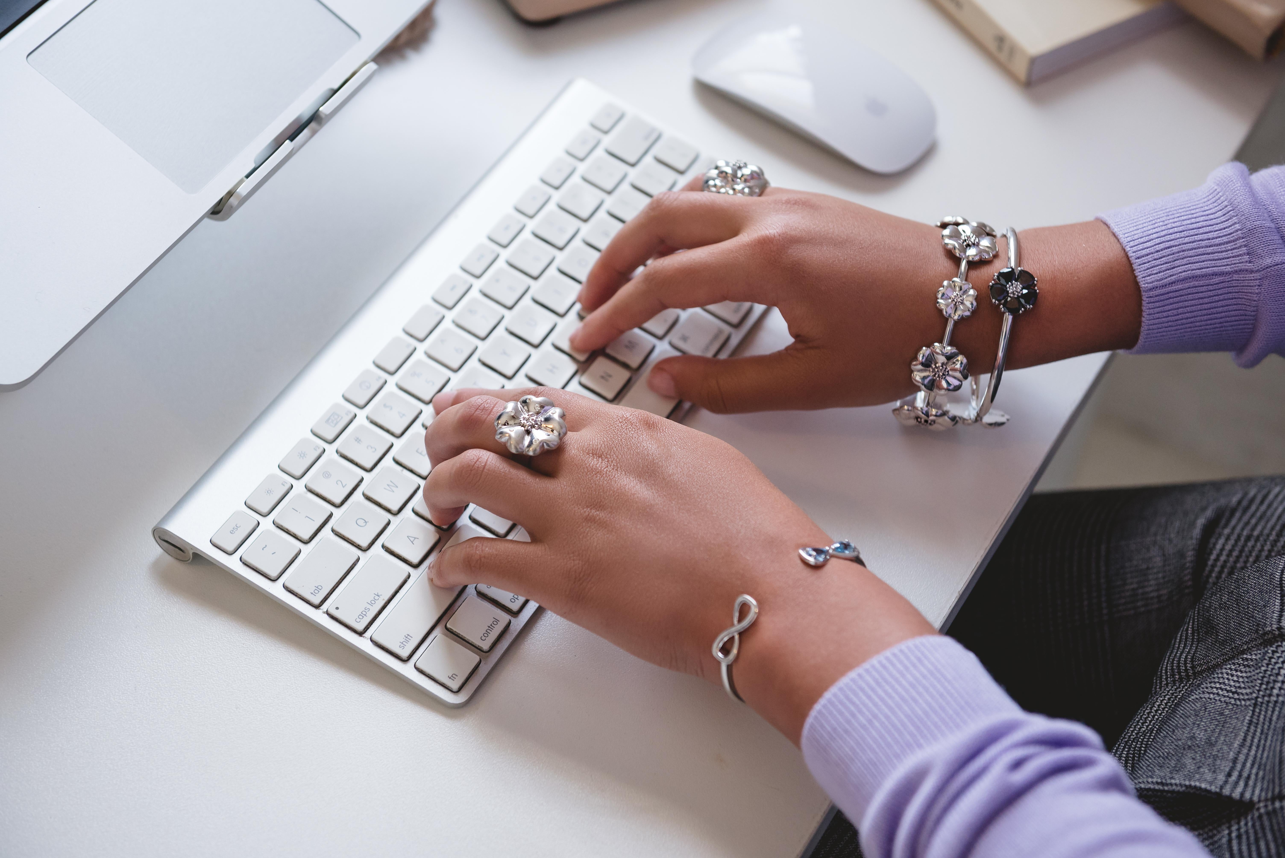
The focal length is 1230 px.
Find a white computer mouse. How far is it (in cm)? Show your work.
Position in the image: (823, 87)
Endpoints: (712, 39), (930, 139)
Size in the image = √((930 − 712)² + (139 − 39)²) = 240 px
Real size ≈ 11.0 cm
Distance from the camera = focal length × real size / size in the image = 1230 × 11.0 / 240 = 56.4 cm
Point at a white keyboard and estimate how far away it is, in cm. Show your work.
Position in the image: (415, 348)
Endpoints: (292, 605), (652, 122)
Size in the image = √((652 − 292)² + (605 − 122)²) = 602 px
Real size ≈ 23.7 cm
Distance from the camera = focal length × real size / size in the image = 1230 × 23.7 / 602 = 48.4 cm
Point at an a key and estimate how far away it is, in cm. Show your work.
Position in the image: (413, 617)
Endpoints: (386, 649), (441, 587)
Size in the image = √((441 − 386)² + (649 − 587)²) = 83 px
Real size ≈ 3.0 cm
Distance from the camera = focal length × real size / size in the image = 1230 × 3.0 / 83 = 44.5 cm
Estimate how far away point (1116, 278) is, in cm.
48.7
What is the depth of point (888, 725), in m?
0.393
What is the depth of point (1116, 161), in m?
0.562
